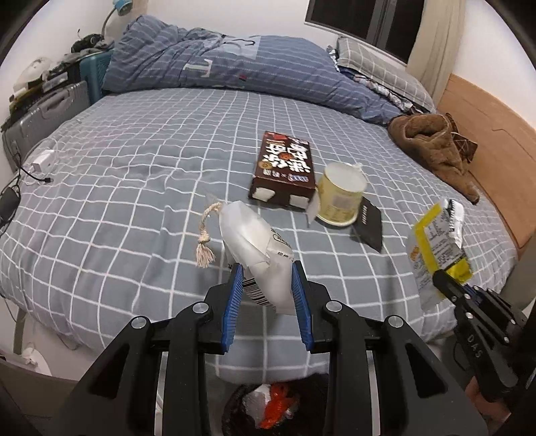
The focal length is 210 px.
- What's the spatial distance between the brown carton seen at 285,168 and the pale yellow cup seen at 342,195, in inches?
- It's about 3.7 in.
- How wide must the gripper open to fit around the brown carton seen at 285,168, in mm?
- Maybe 90 mm.
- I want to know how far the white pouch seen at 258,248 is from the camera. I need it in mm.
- It's roughly 127 mm from the lens.
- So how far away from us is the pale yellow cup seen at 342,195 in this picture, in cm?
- About 26.2 cm.
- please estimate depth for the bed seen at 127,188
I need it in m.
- The bed seen at 127,188 sits about 0.271 m away.
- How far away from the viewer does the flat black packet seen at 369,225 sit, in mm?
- 301 mm.
